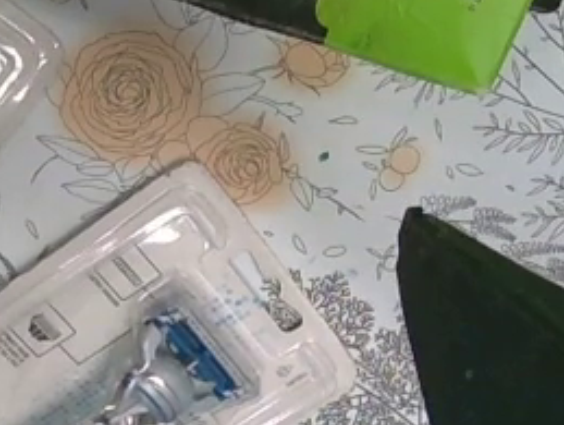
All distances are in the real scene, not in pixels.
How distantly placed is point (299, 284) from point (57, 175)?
3.44 inches

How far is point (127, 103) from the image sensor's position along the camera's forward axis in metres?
0.25

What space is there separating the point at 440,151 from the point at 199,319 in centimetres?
9.4

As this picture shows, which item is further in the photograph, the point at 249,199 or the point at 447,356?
the point at 249,199

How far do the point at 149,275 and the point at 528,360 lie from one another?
0.608 ft

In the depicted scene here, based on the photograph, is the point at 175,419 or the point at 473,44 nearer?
the point at 473,44

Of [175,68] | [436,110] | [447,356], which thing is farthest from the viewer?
[436,110]

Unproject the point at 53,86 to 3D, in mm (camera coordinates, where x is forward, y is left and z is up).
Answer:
(245, 67, 37)

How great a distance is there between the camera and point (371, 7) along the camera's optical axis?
0.20 metres

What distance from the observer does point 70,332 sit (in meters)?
0.28

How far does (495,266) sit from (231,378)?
0.587 feet

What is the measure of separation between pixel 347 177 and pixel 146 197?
64mm

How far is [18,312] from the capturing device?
10.67 inches

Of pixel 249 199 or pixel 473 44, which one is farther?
pixel 249 199

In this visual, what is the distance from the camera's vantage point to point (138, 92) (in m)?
0.25

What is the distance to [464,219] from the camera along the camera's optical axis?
0.954ft

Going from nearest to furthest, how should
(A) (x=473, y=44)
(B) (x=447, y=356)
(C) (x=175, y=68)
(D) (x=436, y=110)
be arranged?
(B) (x=447, y=356) < (A) (x=473, y=44) < (C) (x=175, y=68) < (D) (x=436, y=110)

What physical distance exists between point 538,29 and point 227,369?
0.14 m

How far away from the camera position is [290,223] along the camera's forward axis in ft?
0.92

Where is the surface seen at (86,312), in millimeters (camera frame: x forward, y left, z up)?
(276, 64, -33)

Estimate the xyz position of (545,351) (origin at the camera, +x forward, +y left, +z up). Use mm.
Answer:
(99, -28, -15)

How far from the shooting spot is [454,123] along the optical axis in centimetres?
27.5

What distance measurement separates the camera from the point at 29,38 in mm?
237
